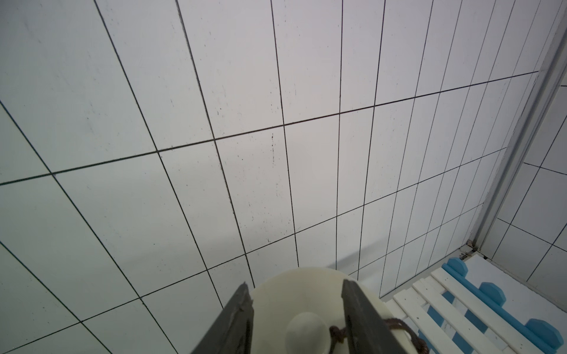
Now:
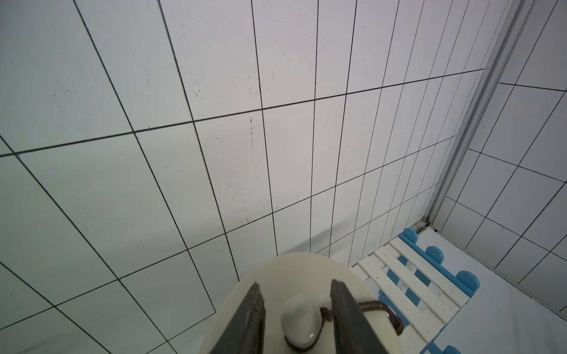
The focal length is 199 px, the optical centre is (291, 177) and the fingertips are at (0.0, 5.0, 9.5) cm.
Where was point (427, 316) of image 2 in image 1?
out of view
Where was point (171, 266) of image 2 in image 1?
[191, 287]
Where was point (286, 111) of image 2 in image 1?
[309, 126]
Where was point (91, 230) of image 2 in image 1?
[116, 247]
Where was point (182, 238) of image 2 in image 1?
[201, 258]
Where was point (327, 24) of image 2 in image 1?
[353, 34]
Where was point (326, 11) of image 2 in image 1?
[351, 20]
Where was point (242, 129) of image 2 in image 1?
[263, 146]
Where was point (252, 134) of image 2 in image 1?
[273, 151]
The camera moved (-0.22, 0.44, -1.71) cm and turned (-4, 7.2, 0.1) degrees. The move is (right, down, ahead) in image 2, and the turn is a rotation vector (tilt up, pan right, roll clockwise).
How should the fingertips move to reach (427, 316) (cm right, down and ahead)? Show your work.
In image 1: out of view, so can't triangulate
Depth ≈ 21.5 cm
Right of the camera ≈ 14.7 cm
Down from the camera ≈ 14.1 cm
Offset = (right, down, depth) - fingertips = (14.7, 14.1, 21.5) - (0.0, 5.0, 9.5) = (14.7, 9.1, 12.0) cm
Would closing now pinch that exact spot? no
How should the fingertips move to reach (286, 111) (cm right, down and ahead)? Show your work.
In image 1: (309, 126)
Lens distortion: small
Without the rotation = (309, 126) rotated by (4, -7.2, -0.1) degrees = (284, 111)
Disparity in x = 284 - 286 = -2 px, too small to triangulate
Depth ≈ 25.4 cm
Right of the camera ≈ -0.7 cm
Down from the camera ≈ -7.9 cm
Offset = (right, down, depth) - fingertips = (-0.7, -7.9, 25.4) - (0.0, 5.0, 9.5) = (-0.7, -12.9, 15.9) cm
Would closing now pinch that exact spot? no
